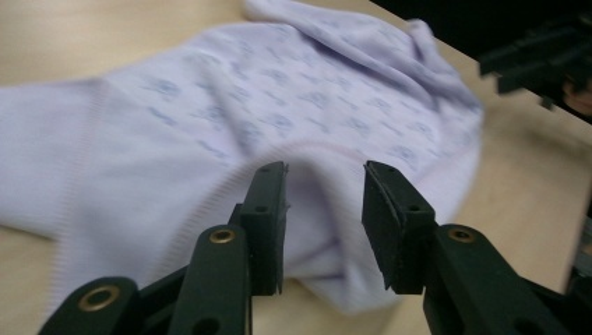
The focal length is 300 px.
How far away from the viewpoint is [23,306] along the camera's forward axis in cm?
14.2

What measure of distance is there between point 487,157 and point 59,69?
430mm

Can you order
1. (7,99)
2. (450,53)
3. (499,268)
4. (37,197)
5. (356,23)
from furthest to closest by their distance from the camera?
(450,53), (356,23), (7,99), (37,197), (499,268)

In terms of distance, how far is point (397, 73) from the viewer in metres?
0.355

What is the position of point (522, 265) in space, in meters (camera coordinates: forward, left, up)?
(0.238, -0.180, -0.078)

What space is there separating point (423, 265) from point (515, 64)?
0.370 meters

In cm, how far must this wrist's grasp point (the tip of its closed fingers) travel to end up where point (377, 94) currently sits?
24.7

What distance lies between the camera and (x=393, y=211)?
76 millimetres

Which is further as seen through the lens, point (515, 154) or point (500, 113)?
point (500, 113)

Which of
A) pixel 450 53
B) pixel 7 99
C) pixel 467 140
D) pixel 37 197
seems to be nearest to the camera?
pixel 37 197

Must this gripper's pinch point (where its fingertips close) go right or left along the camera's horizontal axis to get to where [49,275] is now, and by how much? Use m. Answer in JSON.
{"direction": "left", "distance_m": 0.136}

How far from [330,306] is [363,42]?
0.310 m

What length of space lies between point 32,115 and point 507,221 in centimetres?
38.2

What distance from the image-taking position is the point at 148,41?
1.051 feet

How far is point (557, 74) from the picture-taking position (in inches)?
12.37

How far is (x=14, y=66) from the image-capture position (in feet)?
0.807

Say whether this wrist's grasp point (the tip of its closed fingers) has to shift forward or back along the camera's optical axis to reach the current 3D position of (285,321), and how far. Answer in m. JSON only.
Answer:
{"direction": "forward", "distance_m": 0.053}

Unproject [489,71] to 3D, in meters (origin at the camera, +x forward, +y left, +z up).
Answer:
(0.345, -0.221, 0.110)

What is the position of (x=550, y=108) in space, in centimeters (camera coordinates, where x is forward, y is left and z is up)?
(47.2, -39.9, 9.4)

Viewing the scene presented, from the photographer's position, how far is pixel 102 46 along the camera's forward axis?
29.4cm

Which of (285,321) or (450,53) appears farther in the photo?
(450,53)

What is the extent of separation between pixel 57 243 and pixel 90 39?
225mm

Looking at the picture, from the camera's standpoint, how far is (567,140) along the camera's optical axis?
1.370ft

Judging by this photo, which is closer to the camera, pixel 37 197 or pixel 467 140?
pixel 37 197

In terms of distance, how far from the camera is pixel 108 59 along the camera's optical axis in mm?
282

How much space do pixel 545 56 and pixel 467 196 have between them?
18.6 centimetres

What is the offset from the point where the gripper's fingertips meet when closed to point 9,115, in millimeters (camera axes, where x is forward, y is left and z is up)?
(85, 199, 42)
